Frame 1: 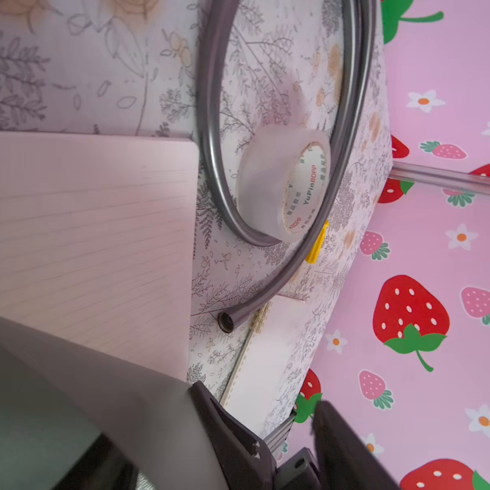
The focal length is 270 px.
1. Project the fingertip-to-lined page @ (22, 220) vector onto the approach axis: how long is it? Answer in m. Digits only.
0.062
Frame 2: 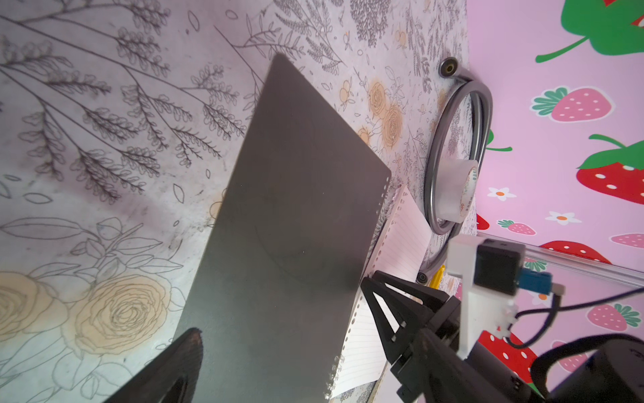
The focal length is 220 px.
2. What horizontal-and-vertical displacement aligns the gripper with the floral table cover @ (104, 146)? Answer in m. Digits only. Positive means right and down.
(-0.088, -0.067)
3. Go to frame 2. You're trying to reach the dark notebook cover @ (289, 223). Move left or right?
left
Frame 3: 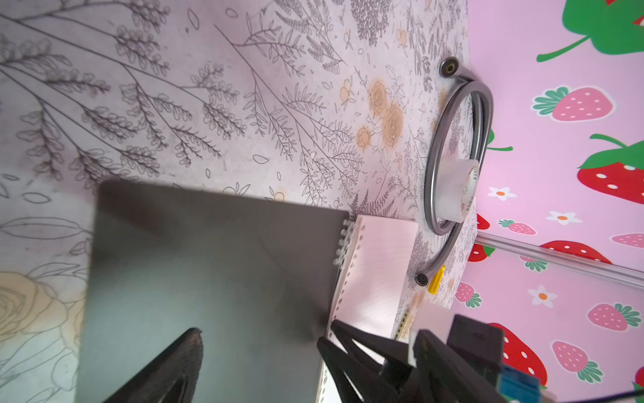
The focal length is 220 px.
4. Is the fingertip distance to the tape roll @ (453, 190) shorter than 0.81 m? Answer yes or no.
yes
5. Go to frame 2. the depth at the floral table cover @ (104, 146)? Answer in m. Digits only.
0.094
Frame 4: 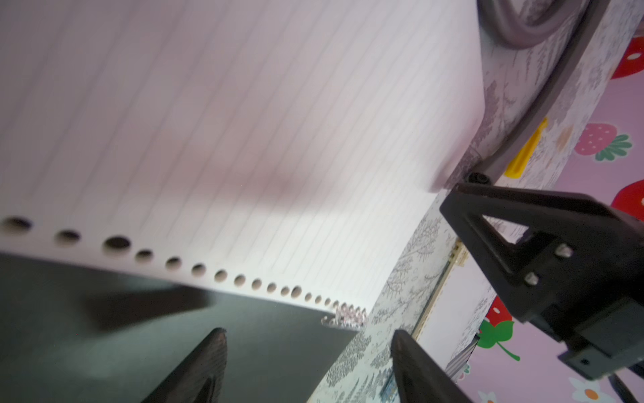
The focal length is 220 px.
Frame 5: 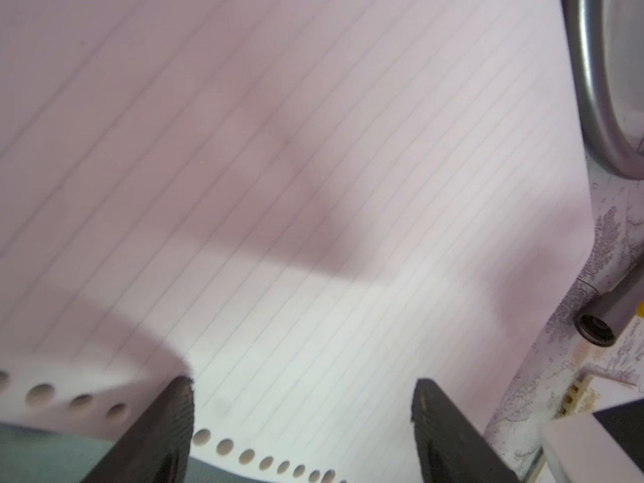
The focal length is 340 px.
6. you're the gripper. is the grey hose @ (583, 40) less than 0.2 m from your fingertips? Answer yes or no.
yes
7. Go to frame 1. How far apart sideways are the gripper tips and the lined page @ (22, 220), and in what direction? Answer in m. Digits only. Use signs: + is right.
-0.102
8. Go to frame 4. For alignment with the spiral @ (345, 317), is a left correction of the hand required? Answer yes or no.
no
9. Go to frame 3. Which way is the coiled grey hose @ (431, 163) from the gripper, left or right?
right
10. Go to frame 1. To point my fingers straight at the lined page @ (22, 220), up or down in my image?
up
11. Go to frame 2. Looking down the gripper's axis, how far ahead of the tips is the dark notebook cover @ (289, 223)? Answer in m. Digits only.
0.087
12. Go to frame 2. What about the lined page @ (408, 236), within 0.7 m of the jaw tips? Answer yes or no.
yes
